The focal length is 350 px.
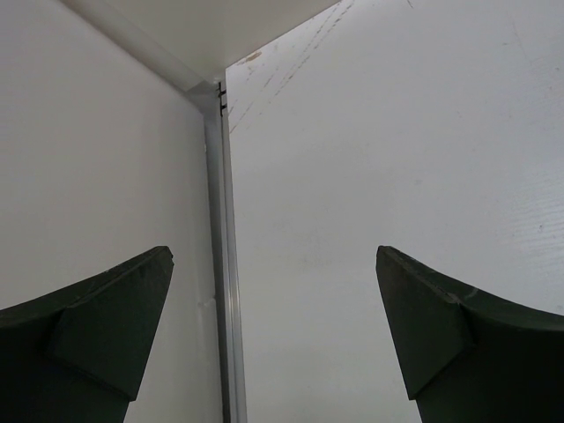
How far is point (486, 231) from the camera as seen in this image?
321mm

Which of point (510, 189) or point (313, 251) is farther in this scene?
point (313, 251)

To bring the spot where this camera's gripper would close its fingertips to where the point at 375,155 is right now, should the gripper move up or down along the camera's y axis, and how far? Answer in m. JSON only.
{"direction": "up", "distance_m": 0.086}

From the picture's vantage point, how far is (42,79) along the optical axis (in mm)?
390

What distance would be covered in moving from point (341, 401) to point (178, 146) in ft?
1.453

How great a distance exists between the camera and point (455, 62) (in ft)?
1.228

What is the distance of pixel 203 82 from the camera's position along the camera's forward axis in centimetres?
61.4

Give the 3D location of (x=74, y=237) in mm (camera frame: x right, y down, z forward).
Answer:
(-228, 23, 372)

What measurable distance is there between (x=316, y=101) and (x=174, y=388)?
1.354 feet

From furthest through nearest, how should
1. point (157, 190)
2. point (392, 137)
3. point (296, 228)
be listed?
point (157, 190), point (296, 228), point (392, 137)

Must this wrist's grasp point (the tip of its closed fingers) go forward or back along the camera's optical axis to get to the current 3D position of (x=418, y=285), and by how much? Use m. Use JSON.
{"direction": "back", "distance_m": 0.046}

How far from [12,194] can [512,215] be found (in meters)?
0.472

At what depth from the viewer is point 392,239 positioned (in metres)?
0.364

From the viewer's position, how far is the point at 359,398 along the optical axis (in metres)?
0.343

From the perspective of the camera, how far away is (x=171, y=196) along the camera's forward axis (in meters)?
0.522

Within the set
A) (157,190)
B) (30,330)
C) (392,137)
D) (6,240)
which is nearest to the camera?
(30,330)

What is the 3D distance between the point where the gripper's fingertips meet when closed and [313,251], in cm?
26.5

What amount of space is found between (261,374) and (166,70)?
0.494 meters

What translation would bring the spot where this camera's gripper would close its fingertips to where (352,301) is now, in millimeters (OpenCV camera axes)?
(79, 76, 222)

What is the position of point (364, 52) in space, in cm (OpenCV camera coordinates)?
(10.3, -21.1, 44.0)

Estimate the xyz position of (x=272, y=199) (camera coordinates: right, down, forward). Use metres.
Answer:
(-0.016, -0.022, 0.461)

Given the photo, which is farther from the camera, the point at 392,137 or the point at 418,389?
the point at 392,137

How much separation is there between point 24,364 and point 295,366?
354 mm

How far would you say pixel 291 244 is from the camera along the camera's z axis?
42.9 centimetres

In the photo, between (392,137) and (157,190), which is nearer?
(392,137)

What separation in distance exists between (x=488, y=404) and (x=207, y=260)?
0.511m

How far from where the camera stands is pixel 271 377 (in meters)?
0.399
